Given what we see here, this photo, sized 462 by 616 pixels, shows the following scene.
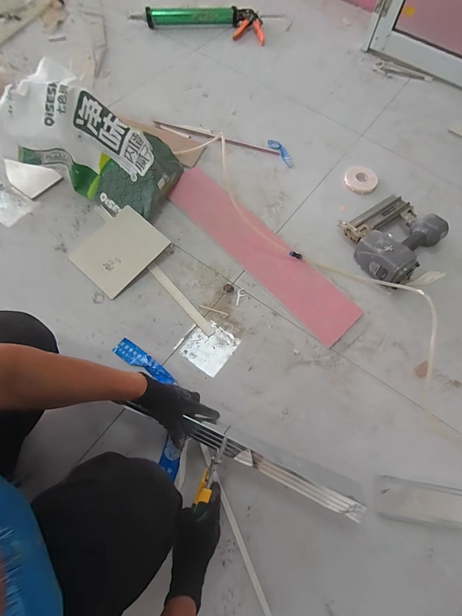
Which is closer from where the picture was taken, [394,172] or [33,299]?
[33,299]

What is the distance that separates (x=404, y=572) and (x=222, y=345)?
0.600m

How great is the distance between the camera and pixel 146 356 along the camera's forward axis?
75.1cm

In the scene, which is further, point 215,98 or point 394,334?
point 215,98

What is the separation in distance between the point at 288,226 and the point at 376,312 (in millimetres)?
369

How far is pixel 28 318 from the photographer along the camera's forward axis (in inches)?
19.02

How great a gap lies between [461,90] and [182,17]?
115.0 centimetres

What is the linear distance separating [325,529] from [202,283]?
0.640 m

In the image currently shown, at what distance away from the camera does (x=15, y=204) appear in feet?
3.037

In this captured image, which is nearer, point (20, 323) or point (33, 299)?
point (20, 323)

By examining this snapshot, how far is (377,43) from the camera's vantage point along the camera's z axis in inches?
46.17

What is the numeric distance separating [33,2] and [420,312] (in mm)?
1817

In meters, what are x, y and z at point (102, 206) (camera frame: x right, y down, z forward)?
(-0.365, -0.294, 0.932)

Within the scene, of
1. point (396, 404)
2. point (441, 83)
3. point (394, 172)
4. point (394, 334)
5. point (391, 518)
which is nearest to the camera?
point (391, 518)

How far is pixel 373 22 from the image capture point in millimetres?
1141

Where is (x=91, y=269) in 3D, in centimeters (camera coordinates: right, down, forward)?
(-36.1, -10.0, 84.4)

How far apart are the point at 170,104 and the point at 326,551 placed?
139.4cm

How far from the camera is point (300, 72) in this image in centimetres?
117.3

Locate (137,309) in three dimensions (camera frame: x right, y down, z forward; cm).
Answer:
(-23.6, 0.3, 81.6)

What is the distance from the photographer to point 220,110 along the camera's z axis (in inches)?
43.98

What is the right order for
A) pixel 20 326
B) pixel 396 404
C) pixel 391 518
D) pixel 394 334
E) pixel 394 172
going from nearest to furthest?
pixel 20 326, pixel 391 518, pixel 396 404, pixel 394 334, pixel 394 172

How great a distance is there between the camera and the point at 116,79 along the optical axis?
1.165 meters

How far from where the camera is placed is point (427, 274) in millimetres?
822
